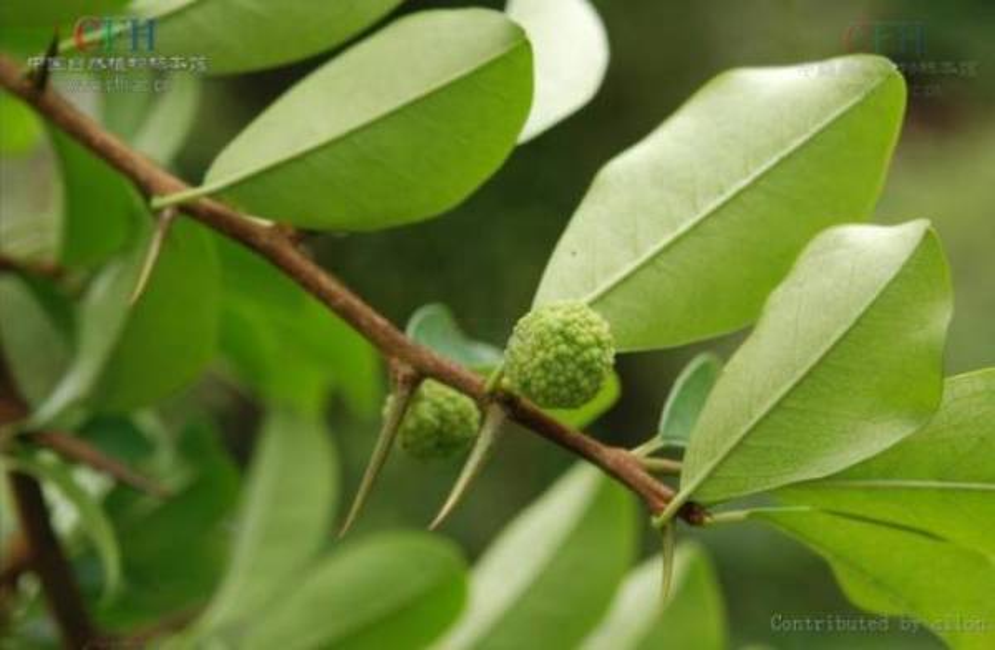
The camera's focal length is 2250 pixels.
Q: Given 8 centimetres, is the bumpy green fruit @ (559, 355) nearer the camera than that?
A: No.
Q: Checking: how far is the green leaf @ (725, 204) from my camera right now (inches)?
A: 7.5 inches.
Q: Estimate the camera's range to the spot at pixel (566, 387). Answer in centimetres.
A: 17.6 centimetres.
